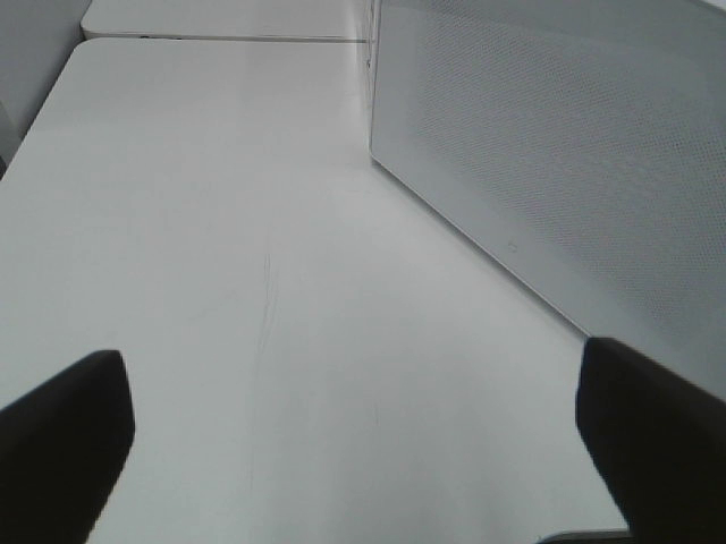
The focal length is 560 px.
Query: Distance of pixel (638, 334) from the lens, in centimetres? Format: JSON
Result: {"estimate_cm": 37.6}
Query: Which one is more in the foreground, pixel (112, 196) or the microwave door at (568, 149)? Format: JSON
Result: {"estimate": "microwave door at (568, 149)"}
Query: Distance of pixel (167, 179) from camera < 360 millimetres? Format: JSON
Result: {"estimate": false}
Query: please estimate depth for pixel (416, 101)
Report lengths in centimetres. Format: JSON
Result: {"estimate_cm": 45.9}
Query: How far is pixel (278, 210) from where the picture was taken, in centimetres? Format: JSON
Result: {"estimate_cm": 49.9}
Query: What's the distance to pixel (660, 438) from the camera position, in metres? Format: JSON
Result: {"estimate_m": 0.094}
